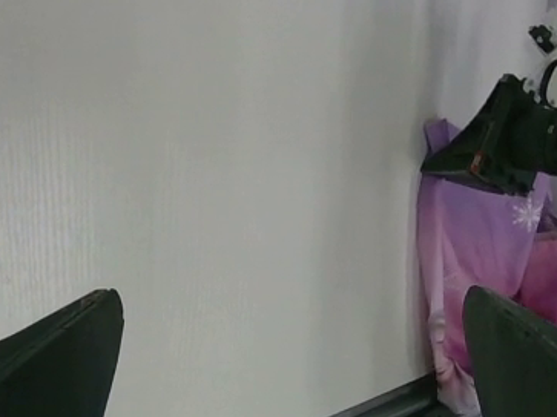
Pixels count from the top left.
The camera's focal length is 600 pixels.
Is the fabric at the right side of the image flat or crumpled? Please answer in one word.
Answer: Crumpled
In this picture, how far from the camera is the point at pixel <485, 252>? I need it in m. Roughly is fine.
Answer: I'd say 0.69 m.
What depth would a depth sensor at the camera report for pixel <106, 390>? I need it in m. Roughly is fine.
Answer: I'd estimate 0.14 m.
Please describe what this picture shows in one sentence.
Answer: A black robotic gripper at the right touches pink and purple fabric with a white snowflake design beside a large pale surface, while two dark fingers appear at the lower corners.
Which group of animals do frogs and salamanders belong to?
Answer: Amphibians
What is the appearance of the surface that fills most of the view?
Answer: It is a pale, greyish-white surface with faint fine lines on its left side.
Estimate how far from the lens pixel <160, 267> is. I need it in m. Roughly is fine.
Answer: About 0.40 m from the camera.
